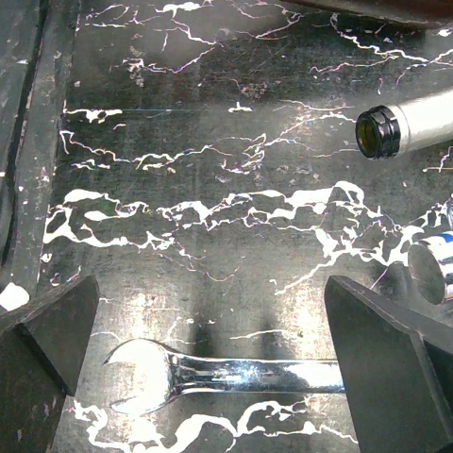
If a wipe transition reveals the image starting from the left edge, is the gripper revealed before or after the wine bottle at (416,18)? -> Before
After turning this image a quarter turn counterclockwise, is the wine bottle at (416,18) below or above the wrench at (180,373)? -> Above
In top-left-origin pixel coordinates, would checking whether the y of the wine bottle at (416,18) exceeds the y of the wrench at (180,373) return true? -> No
